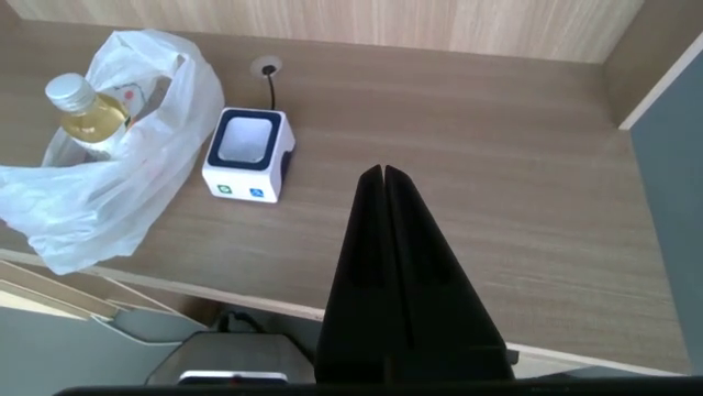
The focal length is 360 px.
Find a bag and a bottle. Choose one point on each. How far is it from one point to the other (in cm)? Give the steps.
Bag: at (84, 208), depth ≈ 38.0 cm
Bottle: at (96, 119), depth ≈ 39.8 cm
Offset in the image plane ≈ 9.9 cm
Depth offset = 39.8 - 38.0 = 1.8 cm
Distance = sqrt(offset in the image plane^2 + depth offset^2) = sqrt(9.9^2 + 1.8^2) = 10.1 cm
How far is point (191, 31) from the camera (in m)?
0.698
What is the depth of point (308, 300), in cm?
42.5
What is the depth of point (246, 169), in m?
0.454
